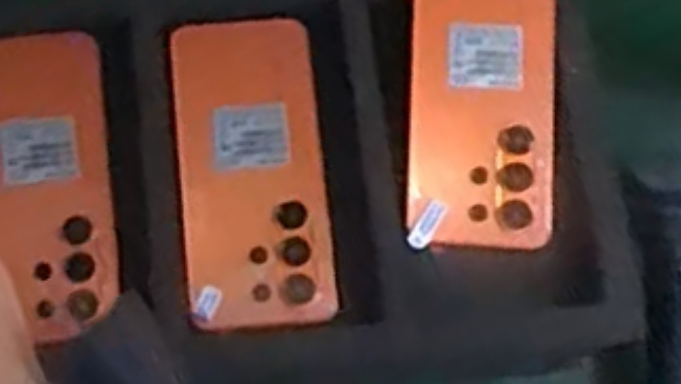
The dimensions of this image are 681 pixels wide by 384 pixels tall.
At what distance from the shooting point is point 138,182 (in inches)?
25.11

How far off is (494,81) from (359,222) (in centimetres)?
10.6

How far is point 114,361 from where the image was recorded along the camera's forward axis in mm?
451

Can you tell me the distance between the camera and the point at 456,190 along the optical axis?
2.131ft

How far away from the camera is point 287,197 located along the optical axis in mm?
641

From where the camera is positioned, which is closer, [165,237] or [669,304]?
[165,237]

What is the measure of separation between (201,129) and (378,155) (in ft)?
0.317

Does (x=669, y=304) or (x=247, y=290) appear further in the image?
(x=669, y=304)

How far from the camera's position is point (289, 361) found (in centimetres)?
62.0

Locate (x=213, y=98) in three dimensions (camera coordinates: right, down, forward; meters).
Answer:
(-0.068, -0.051, 0.648)

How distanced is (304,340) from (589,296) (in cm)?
14.9

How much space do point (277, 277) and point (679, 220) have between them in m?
0.239

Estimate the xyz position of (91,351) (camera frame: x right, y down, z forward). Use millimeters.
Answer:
(-94, 60, 451)

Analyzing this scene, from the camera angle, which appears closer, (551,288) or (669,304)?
(551,288)

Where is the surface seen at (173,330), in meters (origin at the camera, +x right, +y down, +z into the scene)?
(-0.086, 0.072, 0.621)

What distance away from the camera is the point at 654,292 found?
0.707m

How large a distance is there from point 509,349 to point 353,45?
18.2 cm

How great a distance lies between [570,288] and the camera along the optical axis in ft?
2.094

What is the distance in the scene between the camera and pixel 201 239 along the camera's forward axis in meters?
0.631

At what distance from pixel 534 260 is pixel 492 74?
0.334 feet

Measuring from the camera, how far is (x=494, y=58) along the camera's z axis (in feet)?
2.159
